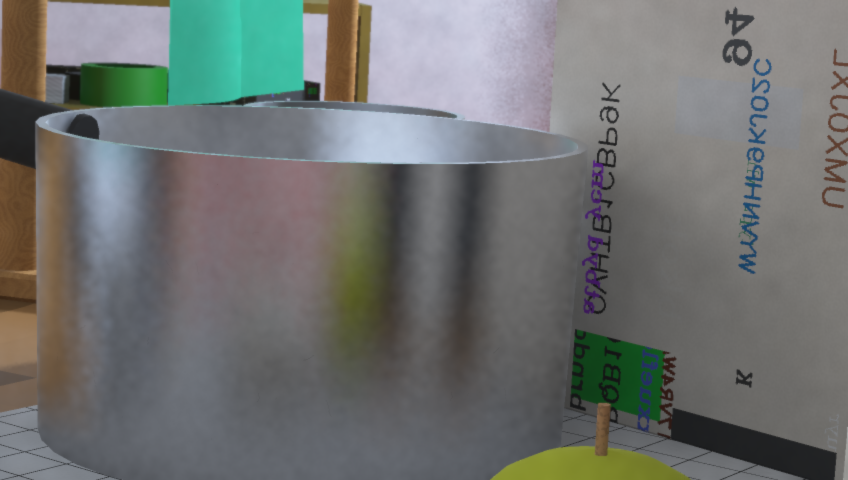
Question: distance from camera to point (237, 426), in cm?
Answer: 51.4 cm

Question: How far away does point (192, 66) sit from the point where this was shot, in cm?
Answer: 91.0 cm

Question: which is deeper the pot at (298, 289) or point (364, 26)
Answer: Point (364, 26)

